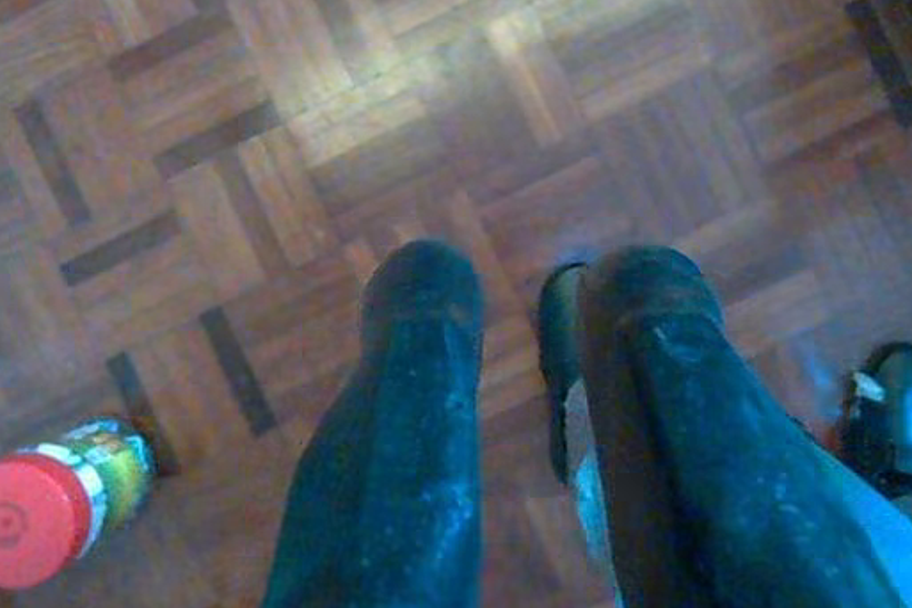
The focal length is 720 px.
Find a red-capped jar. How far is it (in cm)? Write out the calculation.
Position in the image: (47, 502)
Opposite edges: (28, 446), (83, 556)
Size in the image = √((83 − 28)² + (556 − 446)²) = 123 px
True size ≈ 9.8 cm
Depth = focal length × true size ÷ size in the image = 720 × 9.8 ÷ 123 = 57.4 cm
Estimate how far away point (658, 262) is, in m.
0.089
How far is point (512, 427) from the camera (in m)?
0.664
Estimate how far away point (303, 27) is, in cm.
67.2
